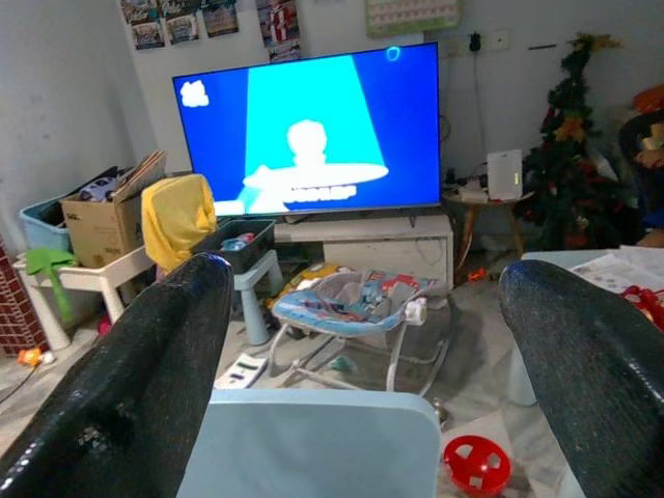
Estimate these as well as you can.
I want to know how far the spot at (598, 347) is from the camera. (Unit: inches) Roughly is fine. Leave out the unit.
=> 3
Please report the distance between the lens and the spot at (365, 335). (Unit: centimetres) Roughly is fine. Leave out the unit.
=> 106
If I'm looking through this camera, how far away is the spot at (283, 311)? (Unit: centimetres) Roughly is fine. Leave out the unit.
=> 116
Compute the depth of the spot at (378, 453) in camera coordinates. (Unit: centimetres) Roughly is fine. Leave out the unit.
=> 43
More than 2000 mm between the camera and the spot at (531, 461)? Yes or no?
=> No
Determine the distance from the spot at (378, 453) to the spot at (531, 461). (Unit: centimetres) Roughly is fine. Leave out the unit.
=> 82
